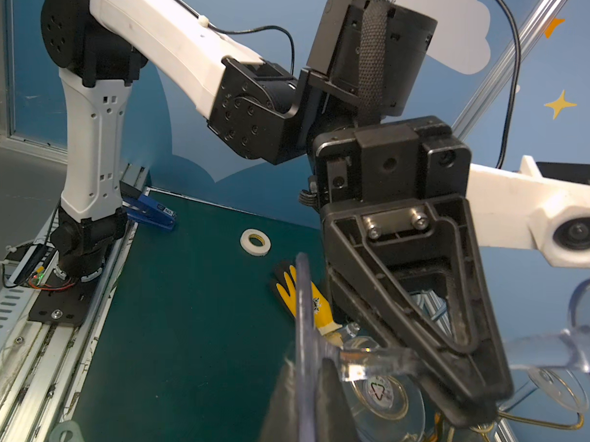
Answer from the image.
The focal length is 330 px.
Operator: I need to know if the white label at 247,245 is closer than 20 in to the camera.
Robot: No
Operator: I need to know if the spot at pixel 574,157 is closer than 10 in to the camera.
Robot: No
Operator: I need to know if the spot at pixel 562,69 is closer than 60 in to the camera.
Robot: Yes
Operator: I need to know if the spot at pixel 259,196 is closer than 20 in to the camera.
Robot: No
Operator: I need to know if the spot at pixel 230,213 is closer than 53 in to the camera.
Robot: Yes
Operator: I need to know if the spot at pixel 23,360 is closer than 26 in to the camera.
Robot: Yes
